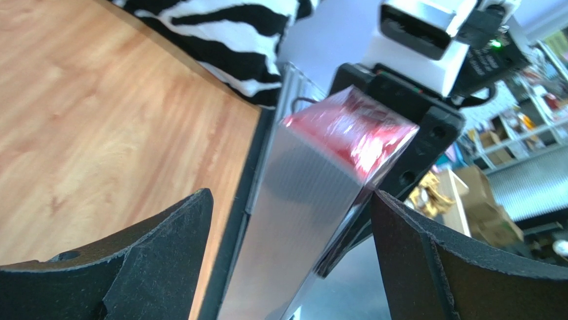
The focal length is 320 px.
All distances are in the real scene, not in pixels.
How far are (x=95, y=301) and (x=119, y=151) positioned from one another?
407 mm

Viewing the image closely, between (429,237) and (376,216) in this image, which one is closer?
(429,237)

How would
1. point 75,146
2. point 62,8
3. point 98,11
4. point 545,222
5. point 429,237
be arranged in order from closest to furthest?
point 429,237
point 75,146
point 62,8
point 98,11
point 545,222

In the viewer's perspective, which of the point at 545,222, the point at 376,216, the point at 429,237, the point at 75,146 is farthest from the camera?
the point at 545,222

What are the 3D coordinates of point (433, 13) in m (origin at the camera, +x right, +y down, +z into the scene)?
(0.073, -0.071, 0.151)

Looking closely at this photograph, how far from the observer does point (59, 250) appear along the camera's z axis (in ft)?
1.104

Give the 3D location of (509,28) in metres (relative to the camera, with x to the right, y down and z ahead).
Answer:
(0.151, -0.088, 0.205)

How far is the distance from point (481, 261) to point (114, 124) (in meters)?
0.462

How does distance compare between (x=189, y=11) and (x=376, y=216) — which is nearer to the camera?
(x=376, y=216)

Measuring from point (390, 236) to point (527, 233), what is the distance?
4647 mm

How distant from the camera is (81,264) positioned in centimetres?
6.5

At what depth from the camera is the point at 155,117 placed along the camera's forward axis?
484 mm

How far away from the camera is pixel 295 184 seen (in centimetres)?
13.9

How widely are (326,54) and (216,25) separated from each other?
14.04 inches

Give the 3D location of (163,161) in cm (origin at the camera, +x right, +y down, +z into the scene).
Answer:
(-17.3, 0.2, 46.2)

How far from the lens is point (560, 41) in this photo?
3723 mm

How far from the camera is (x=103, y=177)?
1.302 feet

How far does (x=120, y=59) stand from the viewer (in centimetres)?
48.5

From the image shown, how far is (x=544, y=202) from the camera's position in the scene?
3509 millimetres

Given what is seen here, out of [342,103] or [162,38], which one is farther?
[162,38]

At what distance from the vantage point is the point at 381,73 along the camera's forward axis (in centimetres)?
19.7

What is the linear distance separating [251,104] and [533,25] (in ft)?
2.047

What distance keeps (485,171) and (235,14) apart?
4.366 m
